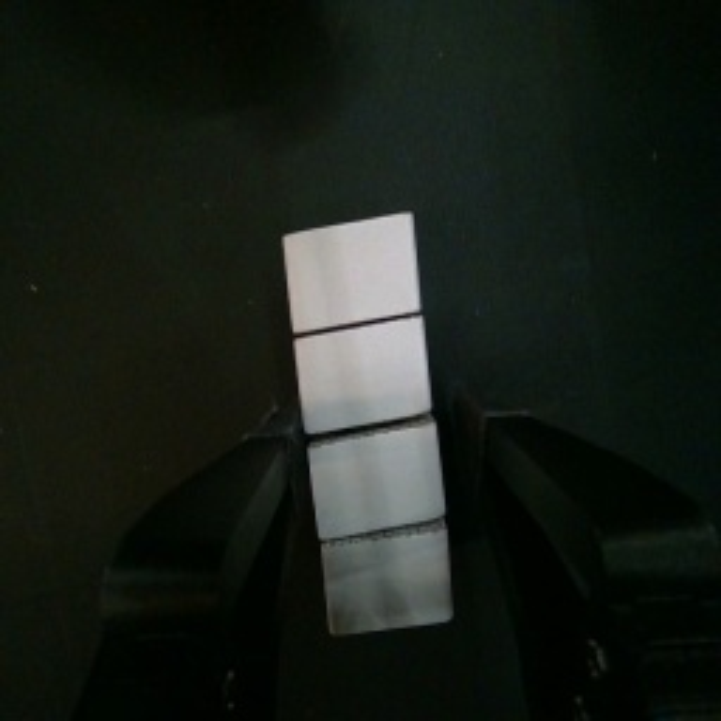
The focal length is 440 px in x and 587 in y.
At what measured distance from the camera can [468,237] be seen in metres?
0.154

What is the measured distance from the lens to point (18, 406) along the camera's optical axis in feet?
0.507

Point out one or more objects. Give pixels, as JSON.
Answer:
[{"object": "white sushi roll", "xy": [367, 398]}]

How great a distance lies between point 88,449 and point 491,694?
156 millimetres

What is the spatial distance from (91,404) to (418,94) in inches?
5.54

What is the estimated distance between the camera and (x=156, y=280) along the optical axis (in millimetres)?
154

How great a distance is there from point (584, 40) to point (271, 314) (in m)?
0.131

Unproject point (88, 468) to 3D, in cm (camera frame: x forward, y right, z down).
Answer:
(15.5, -9.7, 2.9)

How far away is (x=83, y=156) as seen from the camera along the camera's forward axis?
0.507 ft

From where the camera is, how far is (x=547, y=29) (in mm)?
153

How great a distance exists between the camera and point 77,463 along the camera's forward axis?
0.508 ft

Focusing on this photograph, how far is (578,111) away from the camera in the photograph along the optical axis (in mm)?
154

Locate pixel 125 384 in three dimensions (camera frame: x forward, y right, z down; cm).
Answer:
(15.5, -8.3, 0.7)

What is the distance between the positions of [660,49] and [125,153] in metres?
0.190

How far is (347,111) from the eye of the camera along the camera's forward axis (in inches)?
6.06
